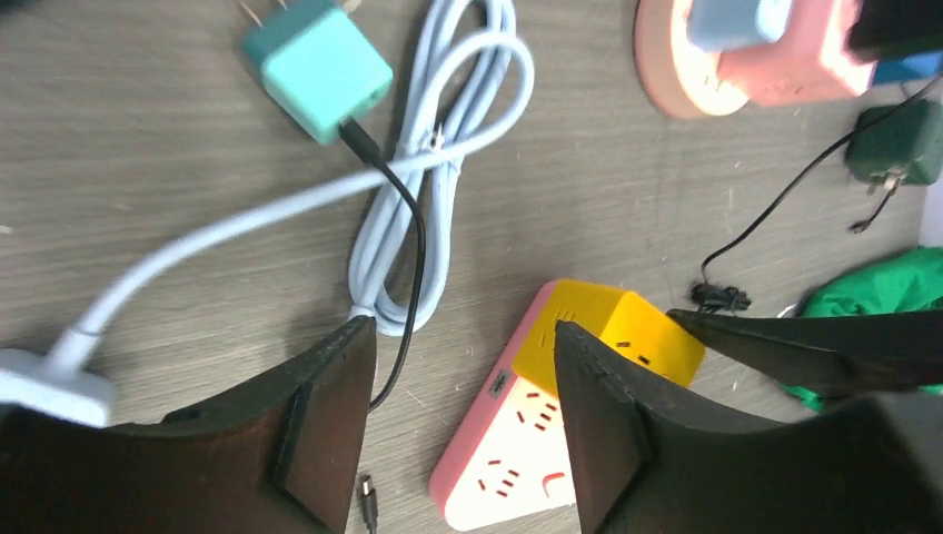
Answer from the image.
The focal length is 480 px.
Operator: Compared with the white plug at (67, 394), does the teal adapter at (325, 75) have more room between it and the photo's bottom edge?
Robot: Yes
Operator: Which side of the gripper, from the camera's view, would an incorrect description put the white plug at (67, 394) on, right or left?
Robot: Right
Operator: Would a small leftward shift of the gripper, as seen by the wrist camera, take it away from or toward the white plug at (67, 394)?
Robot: Toward
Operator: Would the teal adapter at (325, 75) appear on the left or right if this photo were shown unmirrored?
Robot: Left
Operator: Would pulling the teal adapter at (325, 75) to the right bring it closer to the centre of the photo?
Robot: Yes
